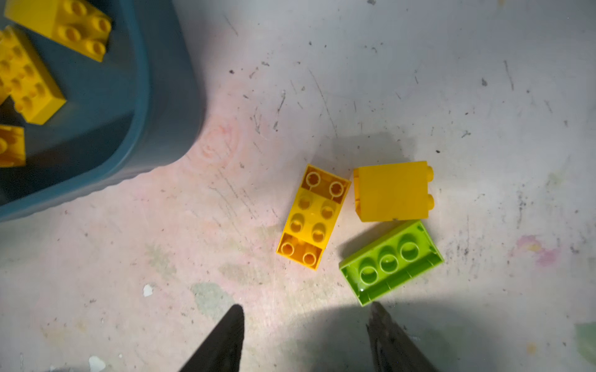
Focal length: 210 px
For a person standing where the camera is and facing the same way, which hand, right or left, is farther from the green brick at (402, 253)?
left
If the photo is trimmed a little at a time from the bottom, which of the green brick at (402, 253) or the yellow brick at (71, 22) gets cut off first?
the green brick
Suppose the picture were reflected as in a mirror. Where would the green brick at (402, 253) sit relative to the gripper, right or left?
left
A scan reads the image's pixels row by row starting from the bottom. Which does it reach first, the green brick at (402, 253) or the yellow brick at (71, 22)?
the green brick
